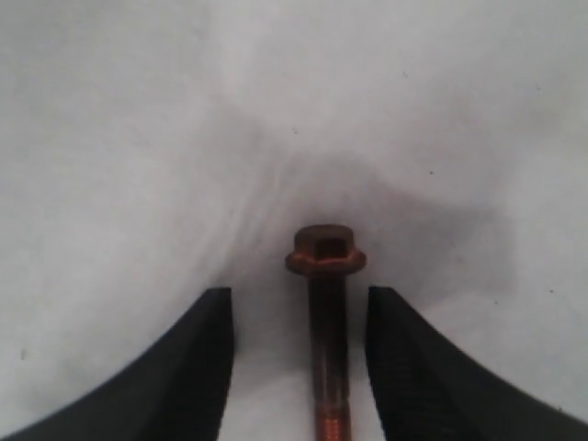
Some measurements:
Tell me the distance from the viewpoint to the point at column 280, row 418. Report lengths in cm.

12.8 centimeters.

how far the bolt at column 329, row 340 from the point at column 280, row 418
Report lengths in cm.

3.1 centimeters.

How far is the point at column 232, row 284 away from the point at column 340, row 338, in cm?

3.2 centimeters.

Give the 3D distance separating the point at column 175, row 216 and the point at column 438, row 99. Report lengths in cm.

7.7 centimeters.

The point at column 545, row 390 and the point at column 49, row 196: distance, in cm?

14.8 centimeters.

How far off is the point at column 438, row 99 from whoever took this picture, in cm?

12.3 centimeters.

